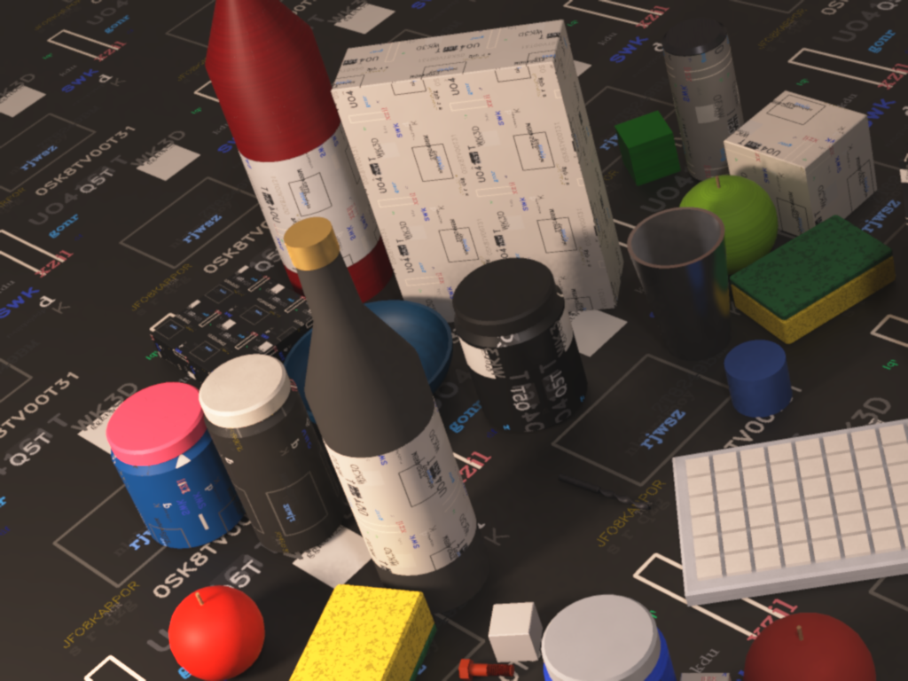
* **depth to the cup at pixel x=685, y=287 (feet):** 4.3
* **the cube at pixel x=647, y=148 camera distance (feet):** 5.0
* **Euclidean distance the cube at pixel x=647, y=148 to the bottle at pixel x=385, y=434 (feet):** 1.6
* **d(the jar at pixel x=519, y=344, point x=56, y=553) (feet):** 1.3
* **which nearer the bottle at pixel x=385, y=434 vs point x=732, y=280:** bottle at pixel x=385, y=434
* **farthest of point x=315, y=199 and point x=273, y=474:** point x=315, y=199
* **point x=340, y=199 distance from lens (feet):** 4.8
